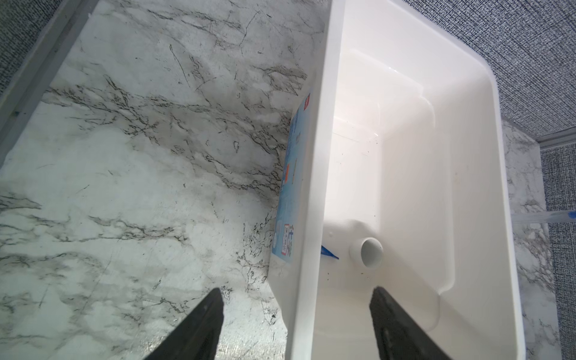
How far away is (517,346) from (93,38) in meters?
0.566

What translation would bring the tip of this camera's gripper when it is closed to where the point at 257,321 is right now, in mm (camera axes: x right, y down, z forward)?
(-50, 118, 171)

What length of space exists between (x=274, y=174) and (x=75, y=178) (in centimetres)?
22.7

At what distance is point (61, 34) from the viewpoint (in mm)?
239

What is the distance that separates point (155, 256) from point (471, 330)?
372 mm

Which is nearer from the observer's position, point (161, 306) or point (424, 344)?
point (424, 344)

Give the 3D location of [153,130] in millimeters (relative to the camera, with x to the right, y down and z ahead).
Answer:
(-183, -65, 256)

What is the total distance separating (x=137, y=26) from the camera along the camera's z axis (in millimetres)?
268

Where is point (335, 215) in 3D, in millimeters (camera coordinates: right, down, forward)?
(65, 48, 334)

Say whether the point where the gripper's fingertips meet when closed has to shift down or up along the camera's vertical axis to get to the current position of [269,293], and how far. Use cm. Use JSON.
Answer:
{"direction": "down", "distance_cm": 8.9}

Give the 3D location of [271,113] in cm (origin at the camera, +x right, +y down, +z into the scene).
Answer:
(-3.9, -10.6, 32.1)

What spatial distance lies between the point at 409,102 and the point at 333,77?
8.59 inches

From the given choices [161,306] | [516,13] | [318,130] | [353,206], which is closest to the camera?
[318,130]

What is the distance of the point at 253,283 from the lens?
271 mm

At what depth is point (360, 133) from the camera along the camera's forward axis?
0.381m

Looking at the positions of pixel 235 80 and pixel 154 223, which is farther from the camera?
pixel 235 80

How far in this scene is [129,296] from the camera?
222 mm

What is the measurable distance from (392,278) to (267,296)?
20.1cm

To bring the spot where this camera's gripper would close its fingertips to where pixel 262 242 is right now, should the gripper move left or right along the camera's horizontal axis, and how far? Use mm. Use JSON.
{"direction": "left", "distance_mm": 46}

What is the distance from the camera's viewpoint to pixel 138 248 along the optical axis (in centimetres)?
23.2

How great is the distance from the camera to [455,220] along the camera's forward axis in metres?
0.267

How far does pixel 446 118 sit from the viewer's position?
29.0cm

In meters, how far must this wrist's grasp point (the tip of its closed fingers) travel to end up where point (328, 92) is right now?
0.133

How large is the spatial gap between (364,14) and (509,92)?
65.5cm

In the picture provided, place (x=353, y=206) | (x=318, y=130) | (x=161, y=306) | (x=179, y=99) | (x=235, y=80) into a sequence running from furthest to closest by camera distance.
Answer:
(x=353, y=206)
(x=235, y=80)
(x=179, y=99)
(x=161, y=306)
(x=318, y=130)

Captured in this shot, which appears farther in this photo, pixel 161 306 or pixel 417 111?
pixel 417 111

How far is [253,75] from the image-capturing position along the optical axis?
0.319 metres
